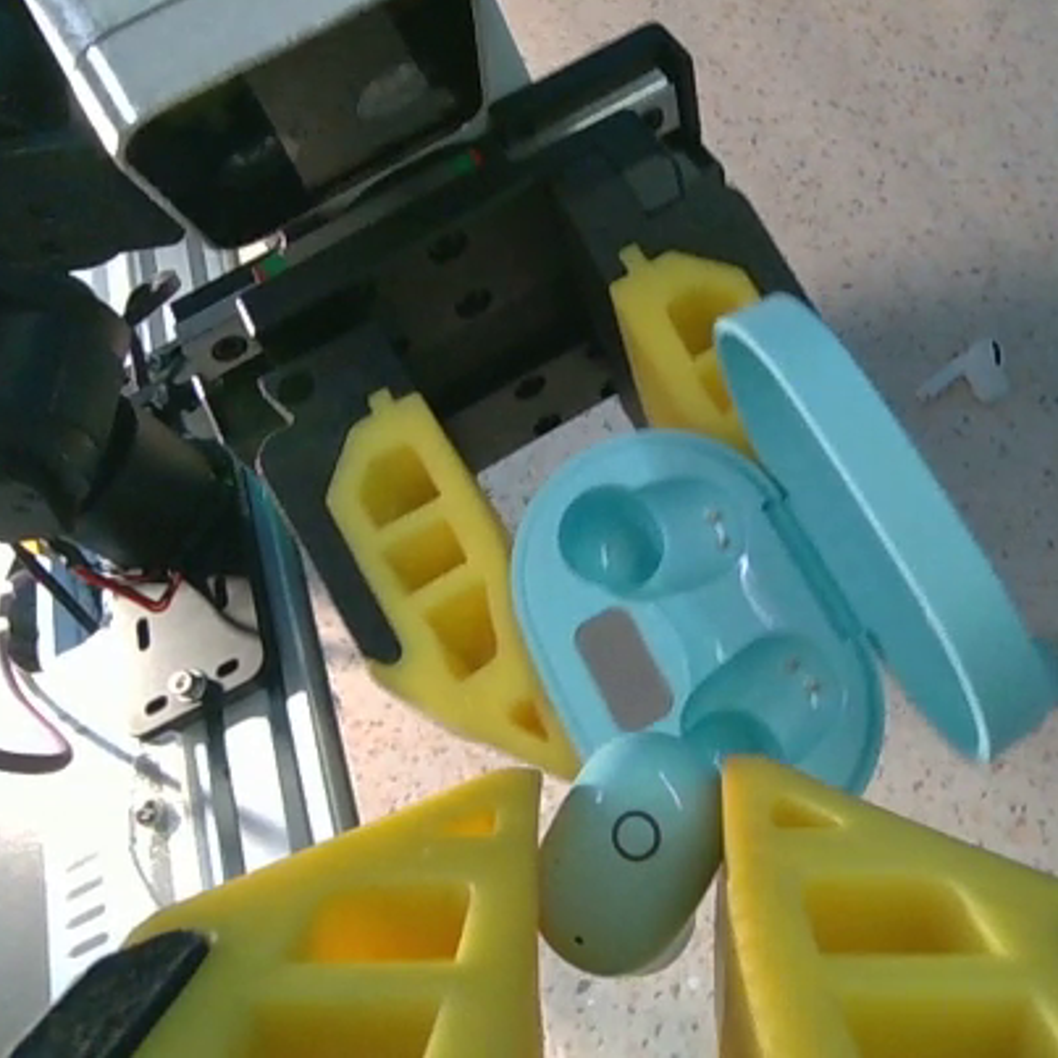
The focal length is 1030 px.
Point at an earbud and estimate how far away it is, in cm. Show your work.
Position in the image: (631, 846)
Edge pixels: (631, 736), (631, 972)
Apparent size = 972 - 736 = 236 px
Real size ~ 1.9 cm
Distance = focal length * real size / apparent size = 1030 * 1.9 / 236 = 8.3 cm
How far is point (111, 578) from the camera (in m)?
0.43
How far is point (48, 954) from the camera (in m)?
0.39
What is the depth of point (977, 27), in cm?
45.4
